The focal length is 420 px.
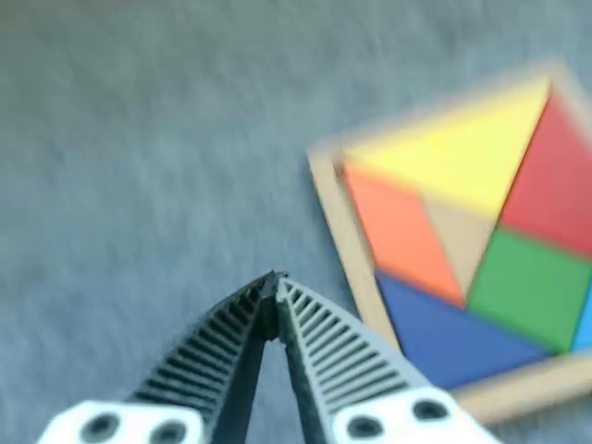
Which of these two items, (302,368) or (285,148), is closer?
(302,368)

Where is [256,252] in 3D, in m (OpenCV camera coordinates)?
(-0.017, 0.013, 0.187)

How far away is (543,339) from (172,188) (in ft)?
0.562

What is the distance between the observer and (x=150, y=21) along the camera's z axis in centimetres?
27.7

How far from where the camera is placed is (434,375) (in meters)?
0.144

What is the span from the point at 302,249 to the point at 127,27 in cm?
20.5

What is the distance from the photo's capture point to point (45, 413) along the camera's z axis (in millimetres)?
170

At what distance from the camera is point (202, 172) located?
21.2 cm

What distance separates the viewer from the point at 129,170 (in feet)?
0.726

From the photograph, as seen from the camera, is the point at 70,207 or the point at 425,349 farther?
the point at 70,207

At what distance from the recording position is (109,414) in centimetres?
7.3

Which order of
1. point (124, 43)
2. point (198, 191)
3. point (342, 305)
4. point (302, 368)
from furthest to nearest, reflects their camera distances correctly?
point (124, 43), point (198, 191), point (342, 305), point (302, 368)

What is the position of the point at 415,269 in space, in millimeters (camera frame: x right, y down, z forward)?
(46, 18, 161)

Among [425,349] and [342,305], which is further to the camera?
[342,305]

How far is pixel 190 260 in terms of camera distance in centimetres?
19.1

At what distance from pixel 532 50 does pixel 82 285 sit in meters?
0.245

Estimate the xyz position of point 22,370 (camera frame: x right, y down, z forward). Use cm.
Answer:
(-11.8, 6.4, 18.1)

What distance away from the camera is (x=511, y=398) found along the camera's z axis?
136mm

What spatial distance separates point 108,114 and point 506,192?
21.3 cm

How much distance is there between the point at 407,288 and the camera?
0.159 m

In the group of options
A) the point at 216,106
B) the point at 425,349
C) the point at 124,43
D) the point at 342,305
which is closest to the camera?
the point at 425,349

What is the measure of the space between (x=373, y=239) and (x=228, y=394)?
0.100 metres

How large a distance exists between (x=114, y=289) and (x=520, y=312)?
167 mm
